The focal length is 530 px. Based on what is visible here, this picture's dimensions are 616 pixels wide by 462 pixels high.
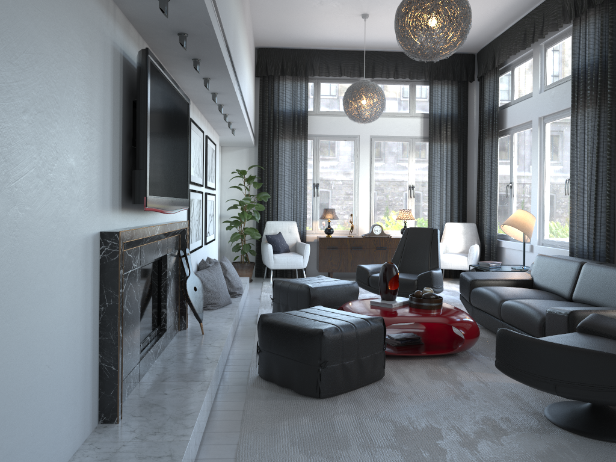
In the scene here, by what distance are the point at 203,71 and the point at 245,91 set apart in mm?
1950

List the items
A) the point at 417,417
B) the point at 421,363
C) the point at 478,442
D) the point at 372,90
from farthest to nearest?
the point at 372,90 > the point at 421,363 > the point at 417,417 > the point at 478,442

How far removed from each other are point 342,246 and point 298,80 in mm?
2475

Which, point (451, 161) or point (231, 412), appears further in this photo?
point (451, 161)

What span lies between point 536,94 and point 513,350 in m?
4.56

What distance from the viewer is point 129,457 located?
1840mm

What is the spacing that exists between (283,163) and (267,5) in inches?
91.8

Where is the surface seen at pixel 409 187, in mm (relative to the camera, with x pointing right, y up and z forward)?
(1499, 320, 7883)

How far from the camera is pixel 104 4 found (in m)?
2.14

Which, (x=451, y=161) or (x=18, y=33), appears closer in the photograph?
(x=18, y=33)

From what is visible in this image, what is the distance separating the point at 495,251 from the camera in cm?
708

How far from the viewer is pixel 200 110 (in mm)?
4818

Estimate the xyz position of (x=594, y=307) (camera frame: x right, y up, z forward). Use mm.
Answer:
(1780, -609, 3310)

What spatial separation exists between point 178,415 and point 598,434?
1.84m

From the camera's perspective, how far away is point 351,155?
25.8 feet

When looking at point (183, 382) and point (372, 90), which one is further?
point (372, 90)

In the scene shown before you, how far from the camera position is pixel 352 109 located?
6.16 metres

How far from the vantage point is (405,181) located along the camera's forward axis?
791 centimetres

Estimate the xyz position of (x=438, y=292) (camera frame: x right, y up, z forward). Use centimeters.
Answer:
(121, -77, 497)

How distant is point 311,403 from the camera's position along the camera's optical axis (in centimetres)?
276

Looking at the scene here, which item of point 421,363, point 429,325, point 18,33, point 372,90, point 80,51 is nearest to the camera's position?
point 18,33

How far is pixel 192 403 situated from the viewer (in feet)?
7.69

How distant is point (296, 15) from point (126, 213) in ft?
15.0
